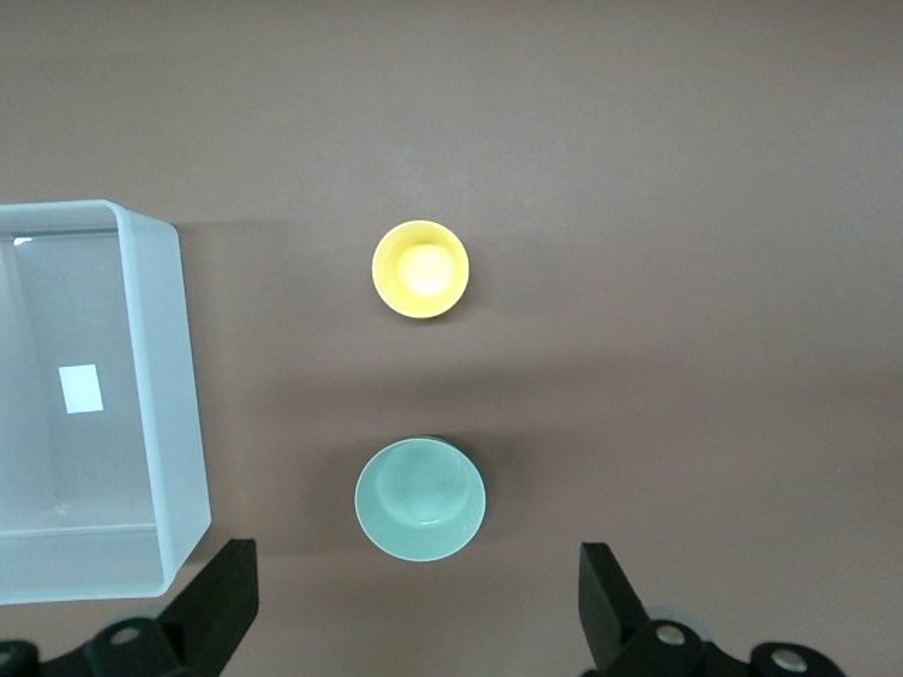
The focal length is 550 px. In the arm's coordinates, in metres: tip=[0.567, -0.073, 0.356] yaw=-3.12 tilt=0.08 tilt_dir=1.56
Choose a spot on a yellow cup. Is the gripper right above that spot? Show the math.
Yellow cup: pixel (421, 268)
Going straight down, the gripper lands at: (446, 344)
Gap right in the picture ~ -0.021 m
Gap up in the picture ~ 0.073 m
Picture right, in the arm's axes = (cos(yaw), sin(yaw)) = (cos(-3.12), sin(-3.12)) = (-1.000, -0.022)
Picture up, in the arm's axes = (-sin(yaw), cos(yaw)) = (0.022, -1.000)
Move = gap right * picture right + gap up * picture up = -0.021 * (-1.000, -0.022) + 0.073 * (0.022, -1.000) = (0.023, -0.073) m
New position = tip + move = (0.567, -0.073) + (0.023, -0.073) = (0.590, -0.146) m
Length of the move = sqrt(0.023**2 + (-0.073)**2) = 0.077 m
Lined up (within 0.02 m)? 0.077 >= 0.02, so no
